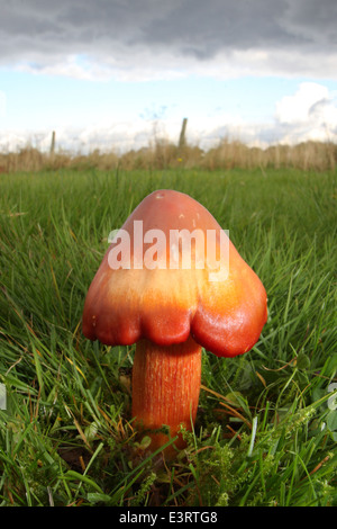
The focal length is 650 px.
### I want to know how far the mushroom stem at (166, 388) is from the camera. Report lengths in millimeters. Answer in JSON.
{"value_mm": 233}

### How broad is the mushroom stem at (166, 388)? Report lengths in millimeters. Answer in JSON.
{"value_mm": 24}

